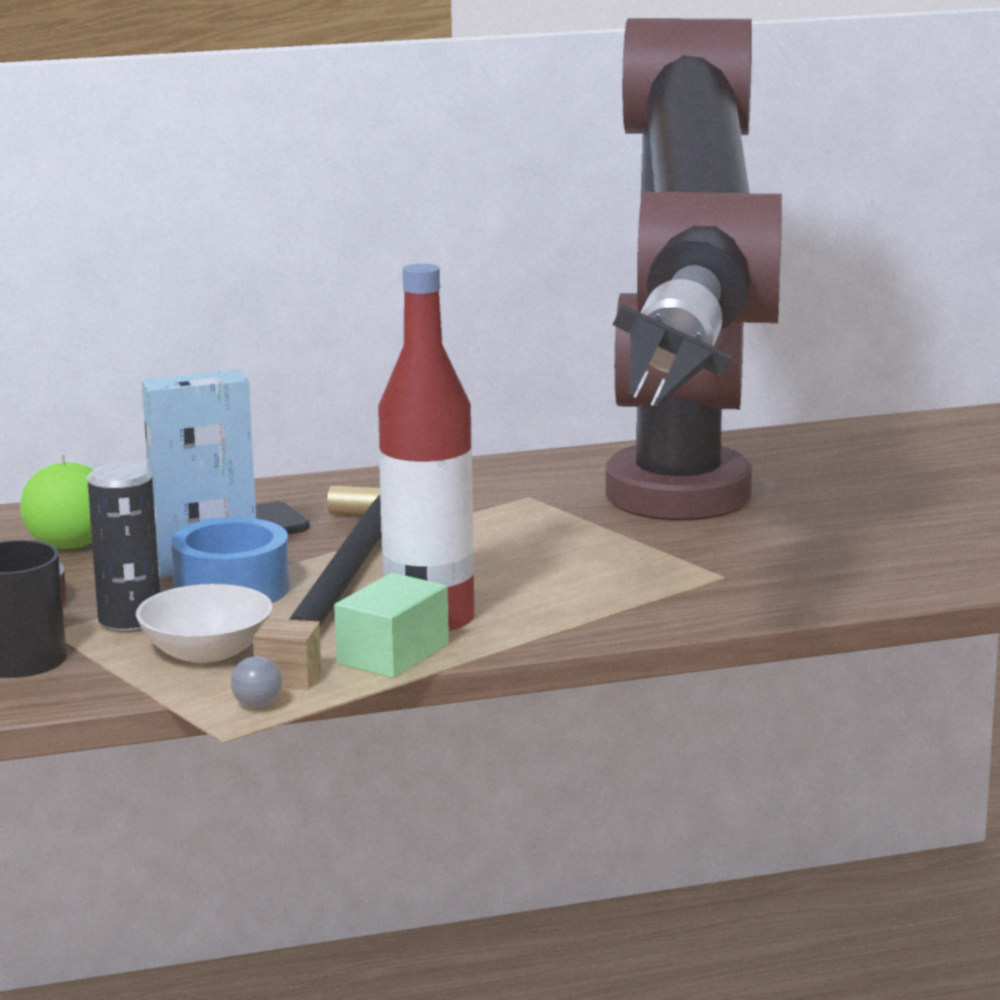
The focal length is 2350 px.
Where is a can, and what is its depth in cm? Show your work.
Position in the image: (123, 543)
Opposite edges: (118, 463), (130, 632)
Span in pixels = sqrt((130 - 118)^2 + (632 - 463)^2) = 169 px
True span: about 14.1 cm
Distance from the camera = focal length * true span / span in pixels = 2350 * 14.1 / 169 = 196.1 cm
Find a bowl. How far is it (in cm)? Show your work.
Position in the image: (204, 620)
Opposite edges: (139, 623), (262, 623)
Span in pixels = 262 - 139 = 123 px
True span: about 9.9 cm
Distance from the camera = focal length * true span / span in pixels = 2350 * 9.9 / 123 = 189.1 cm
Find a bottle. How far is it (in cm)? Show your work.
Position in the image: (427, 455)
Opposite edges: (420, 263), (429, 581)
Span in pixels = sqrt((429 - 420)^2 + (581 - 263)^2) = 318 px
True span: about 26.1 cm
Distance from the camera = focal length * true span / span in pixels = 2350 * 26.1 / 318 = 192.9 cm
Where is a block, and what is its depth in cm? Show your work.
Position in the image: (291, 650)
Opposite edges: (284, 688), (289, 620)
Span in pixels = sqrt((289 - 284)^2 + (688 - 620)^2) = 68 px
True span: about 5.4 cm
Distance from the camera = focal length * true span / span in pixels = 2350 * 5.4 / 68 = 186.6 cm
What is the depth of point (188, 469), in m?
2.054
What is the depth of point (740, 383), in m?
2.186
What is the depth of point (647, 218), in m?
1.923
